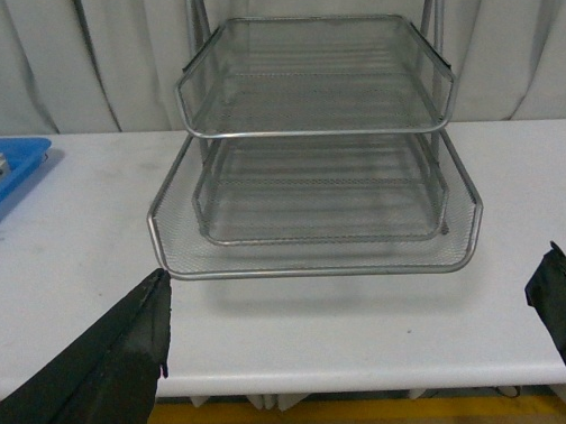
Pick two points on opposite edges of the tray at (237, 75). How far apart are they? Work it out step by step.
Real size: about 26.1 cm
Opposite edges: (181, 79), (450, 72)
Size in the image = sqrt((450 - 181)^2 + (79 - 72)^2) = 269 px
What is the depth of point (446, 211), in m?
0.39
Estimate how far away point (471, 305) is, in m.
0.44
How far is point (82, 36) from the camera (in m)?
0.67
